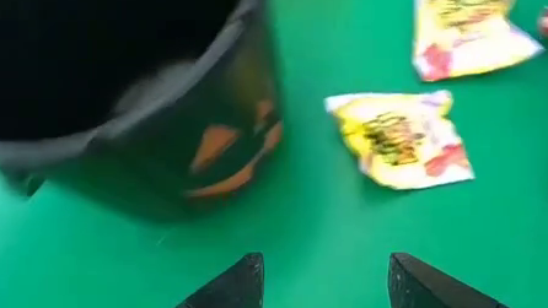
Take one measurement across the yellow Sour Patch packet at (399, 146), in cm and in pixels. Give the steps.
True size ≈ 6.2 cm
Edge pixels: (398, 93), (401, 188)
Size in pixels = √((401 − 398)² + (188 − 93)²) = 95 px
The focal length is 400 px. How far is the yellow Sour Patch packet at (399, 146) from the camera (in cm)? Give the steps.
Depth = focal length × true size ÷ size in pixels = 400 × 6.2 ÷ 95 = 26.1 cm
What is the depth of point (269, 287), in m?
0.245
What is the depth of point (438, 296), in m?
0.077
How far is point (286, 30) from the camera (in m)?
0.321
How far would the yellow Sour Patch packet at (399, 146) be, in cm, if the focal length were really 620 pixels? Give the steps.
Depth = focal length × true size ÷ size in pixels = 620 × 6.2 ÷ 95 = 40.5 cm
